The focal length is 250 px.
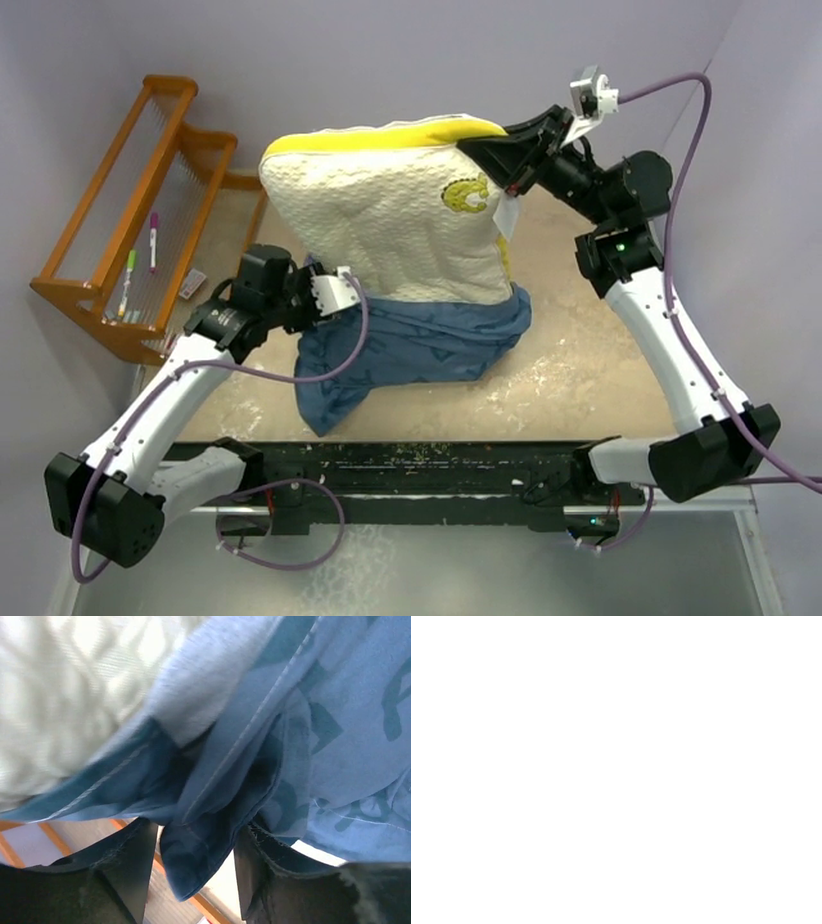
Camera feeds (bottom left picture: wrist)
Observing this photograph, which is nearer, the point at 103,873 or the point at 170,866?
the point at 103,873

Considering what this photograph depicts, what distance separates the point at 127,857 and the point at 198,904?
12.22 inches

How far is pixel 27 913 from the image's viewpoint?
1.75 inches

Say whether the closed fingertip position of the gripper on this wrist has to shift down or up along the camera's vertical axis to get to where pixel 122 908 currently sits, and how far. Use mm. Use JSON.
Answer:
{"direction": "down", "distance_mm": 22}

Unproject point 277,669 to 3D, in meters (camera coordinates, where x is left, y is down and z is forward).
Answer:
(-0.021, -0.031, 0.076)

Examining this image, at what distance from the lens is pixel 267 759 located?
106 millimetres

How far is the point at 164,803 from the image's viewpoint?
0.346ft

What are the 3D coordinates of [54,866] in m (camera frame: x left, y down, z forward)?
(0.043, 0.026, 0.069)

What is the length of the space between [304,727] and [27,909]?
0.105 metres

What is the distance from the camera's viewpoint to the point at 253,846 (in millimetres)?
89

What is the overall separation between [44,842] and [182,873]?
1.746 feet

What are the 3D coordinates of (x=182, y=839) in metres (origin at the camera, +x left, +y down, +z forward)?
(0.012, 0.032, 0.118)

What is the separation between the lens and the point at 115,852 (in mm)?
82

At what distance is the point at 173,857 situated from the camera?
0.393ft

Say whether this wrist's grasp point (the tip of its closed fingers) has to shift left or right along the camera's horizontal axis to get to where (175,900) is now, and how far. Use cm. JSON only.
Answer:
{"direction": "left", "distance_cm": 4.8}

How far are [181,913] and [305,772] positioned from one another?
384 mm

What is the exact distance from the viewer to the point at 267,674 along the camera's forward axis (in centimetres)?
7.6

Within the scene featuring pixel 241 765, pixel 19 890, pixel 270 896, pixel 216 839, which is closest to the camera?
pixel 19 890

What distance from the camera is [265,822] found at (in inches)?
5.18

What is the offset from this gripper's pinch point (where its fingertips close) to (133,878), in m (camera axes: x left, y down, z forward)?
(0.021, 0.016, -0.052)

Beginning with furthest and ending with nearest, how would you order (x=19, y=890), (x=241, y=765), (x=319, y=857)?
(x=319, y=857)
(x=241, y=765)
(x=19, y=890)

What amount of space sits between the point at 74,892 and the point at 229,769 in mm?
61

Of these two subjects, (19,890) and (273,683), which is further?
(273,683)

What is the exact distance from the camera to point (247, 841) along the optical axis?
0.317 feet

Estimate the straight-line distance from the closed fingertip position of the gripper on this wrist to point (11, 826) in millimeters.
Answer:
551

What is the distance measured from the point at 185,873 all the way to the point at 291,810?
6.1 cm

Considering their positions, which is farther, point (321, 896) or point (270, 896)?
point (270, 896)
